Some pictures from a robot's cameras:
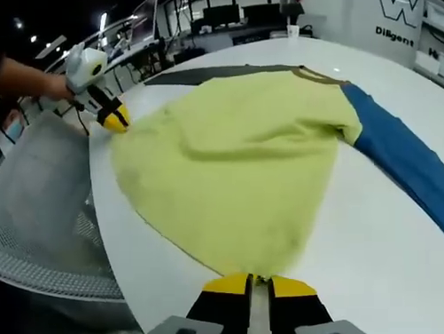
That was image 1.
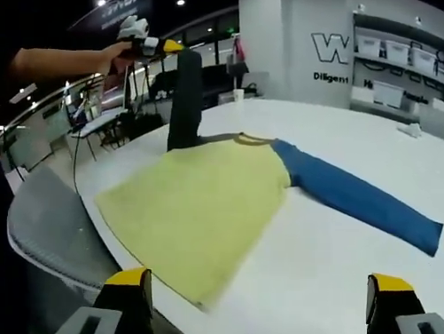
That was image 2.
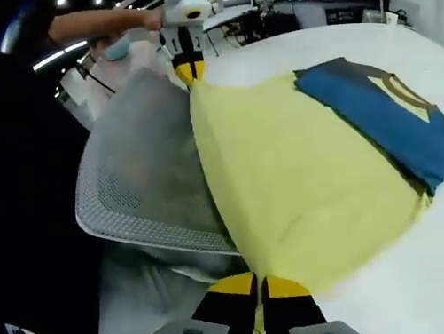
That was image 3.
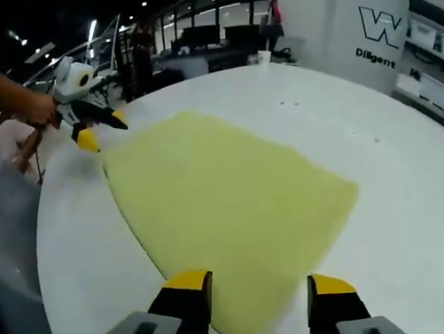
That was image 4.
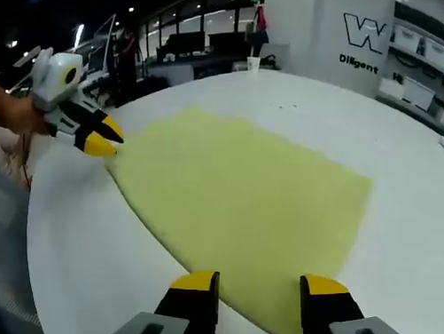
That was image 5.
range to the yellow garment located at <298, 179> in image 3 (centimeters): 19.9
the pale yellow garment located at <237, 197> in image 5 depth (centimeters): 19.1
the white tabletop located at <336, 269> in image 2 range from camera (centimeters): 15.9
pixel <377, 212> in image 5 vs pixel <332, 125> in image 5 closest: pixel <377, 212> in image 5
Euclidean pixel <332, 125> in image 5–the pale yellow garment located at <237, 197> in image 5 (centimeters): 29.1
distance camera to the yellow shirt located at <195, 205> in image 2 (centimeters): 30.5
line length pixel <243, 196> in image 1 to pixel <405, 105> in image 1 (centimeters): 38.9
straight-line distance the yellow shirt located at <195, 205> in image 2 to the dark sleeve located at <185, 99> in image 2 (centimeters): 28.6
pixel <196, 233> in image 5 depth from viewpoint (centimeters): 16.2
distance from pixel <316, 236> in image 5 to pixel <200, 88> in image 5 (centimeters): 60.3
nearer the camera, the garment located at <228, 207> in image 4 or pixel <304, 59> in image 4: garment located at <228, 207> in image 4
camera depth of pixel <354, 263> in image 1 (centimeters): 9.7
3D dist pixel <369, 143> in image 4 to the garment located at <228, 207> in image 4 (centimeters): 28.3
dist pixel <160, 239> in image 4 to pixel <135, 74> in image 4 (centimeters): 399.4
